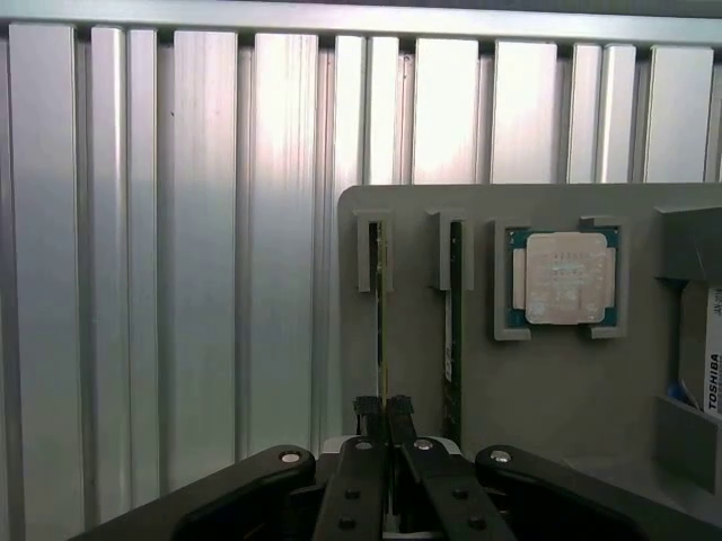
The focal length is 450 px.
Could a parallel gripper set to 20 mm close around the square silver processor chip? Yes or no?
No

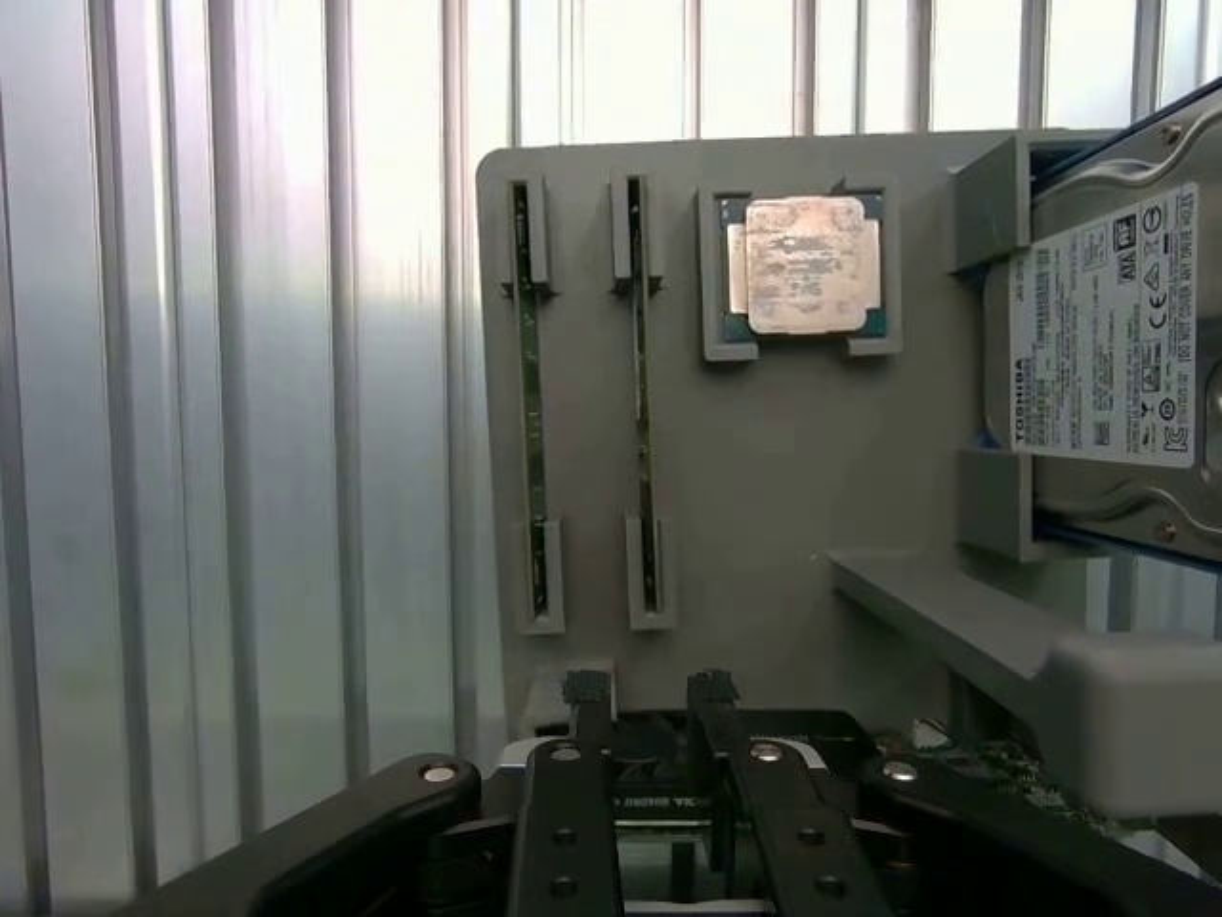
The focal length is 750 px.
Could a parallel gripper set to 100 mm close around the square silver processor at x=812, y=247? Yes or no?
Yes

